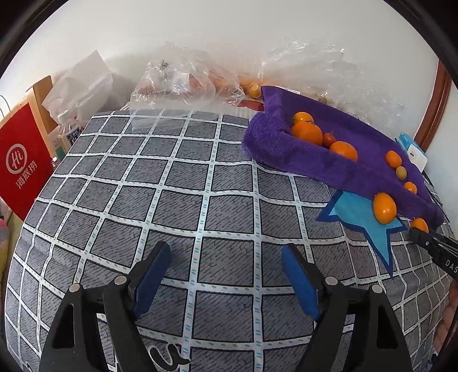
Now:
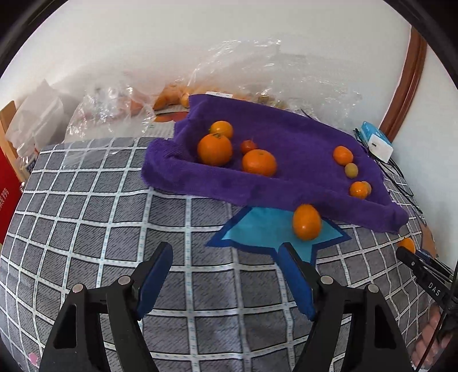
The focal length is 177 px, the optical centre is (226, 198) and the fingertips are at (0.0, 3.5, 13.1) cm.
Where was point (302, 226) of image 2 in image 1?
[383, 211]
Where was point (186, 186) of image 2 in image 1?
[291, 162]
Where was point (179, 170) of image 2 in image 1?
[289, 144]
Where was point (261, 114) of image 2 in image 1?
[327, 113]
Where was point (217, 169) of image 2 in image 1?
[321, 149]
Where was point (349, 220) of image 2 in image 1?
[405, 214]
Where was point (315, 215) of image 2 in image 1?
[392, 202]
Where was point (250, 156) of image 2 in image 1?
[338, 145]
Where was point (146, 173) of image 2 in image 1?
[248, 144]
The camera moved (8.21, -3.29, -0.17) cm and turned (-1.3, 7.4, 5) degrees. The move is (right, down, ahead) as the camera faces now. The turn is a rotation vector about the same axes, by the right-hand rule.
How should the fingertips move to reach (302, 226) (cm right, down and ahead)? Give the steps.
Match in image 1: (383, 211)
Lens distortion: too large to triangulate
Depth ≈ 16.1 cm
Right of the camera ≈ 7.5 cm
Down from the camera ≈ 2.7 cm
Offset = (right, down, depth) − fingertips = (7.5, 2.7, 16.1) − (0.0, 3.5, 13.1) = (7.5, -0.8, 3.0) cm
Between the fingers? no
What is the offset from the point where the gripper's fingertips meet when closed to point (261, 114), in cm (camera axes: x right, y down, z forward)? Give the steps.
Match in image 1: (327, 113)
Lens distortion: too large to triangulate
Depth ≈ 29.8 cm
Right of the camera ≈ 6.5 cm
Down from the camera ≈ -15.7 cm
Offset = (right, down, depth) − fingertips = (6.5, -15.7, 29.8) − (0.0, 3.5, 13.1) = (6.5, -19.2, 16.7) cm
Between the fingers? no
